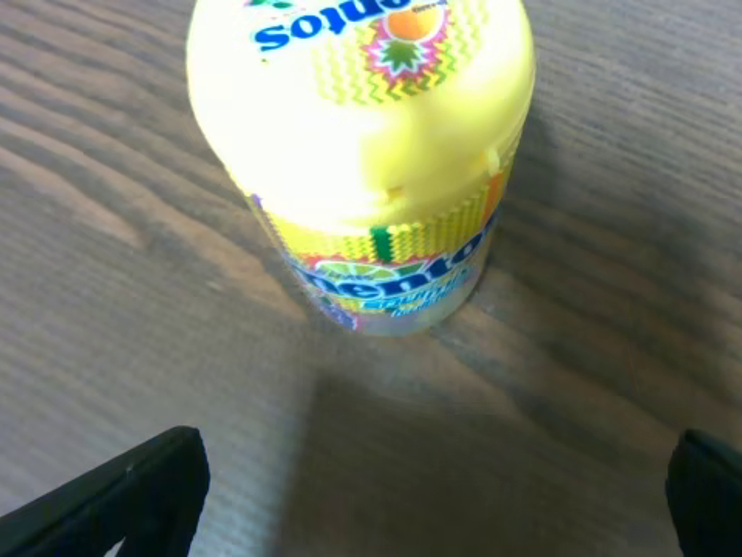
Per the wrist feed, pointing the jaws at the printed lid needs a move up.
